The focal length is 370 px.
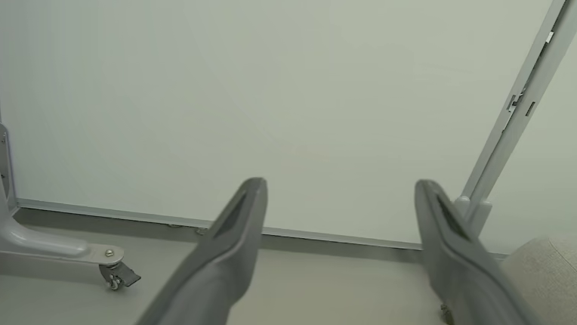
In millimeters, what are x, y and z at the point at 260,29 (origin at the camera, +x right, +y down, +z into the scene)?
(-47, -228, 652)

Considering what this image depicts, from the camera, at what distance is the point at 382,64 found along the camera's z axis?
69.6 centimetres

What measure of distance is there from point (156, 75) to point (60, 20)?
0.527ft

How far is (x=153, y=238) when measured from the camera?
856 millimetres

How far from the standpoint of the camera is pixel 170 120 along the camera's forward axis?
0.71 m

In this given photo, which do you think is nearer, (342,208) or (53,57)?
(53,57)

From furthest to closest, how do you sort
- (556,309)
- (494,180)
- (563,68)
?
1. (494,180)
2. (563,68)
3. (556,309)

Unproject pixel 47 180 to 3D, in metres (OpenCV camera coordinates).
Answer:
(-0.459, 0.035, 0.751)

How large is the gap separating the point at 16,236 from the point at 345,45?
64.9cm

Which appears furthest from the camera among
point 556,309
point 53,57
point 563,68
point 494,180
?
point 494,180

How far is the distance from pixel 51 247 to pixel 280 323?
428 millimetres

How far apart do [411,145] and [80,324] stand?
27.60 inches

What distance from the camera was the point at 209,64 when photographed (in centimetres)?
67.3

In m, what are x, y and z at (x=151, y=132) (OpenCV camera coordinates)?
(-0.253, -0.055, 0.722)

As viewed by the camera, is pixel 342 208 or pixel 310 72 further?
pixel 342 208

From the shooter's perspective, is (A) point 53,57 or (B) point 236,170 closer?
(A) point 53,57

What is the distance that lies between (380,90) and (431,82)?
0.11 m

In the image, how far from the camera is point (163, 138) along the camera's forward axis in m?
0.73

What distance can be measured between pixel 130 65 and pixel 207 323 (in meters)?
0.67

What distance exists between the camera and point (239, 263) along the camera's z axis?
0.287 ft

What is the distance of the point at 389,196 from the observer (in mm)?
837

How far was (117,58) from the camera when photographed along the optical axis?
65.6 centimetres

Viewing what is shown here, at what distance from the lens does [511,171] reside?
835mm
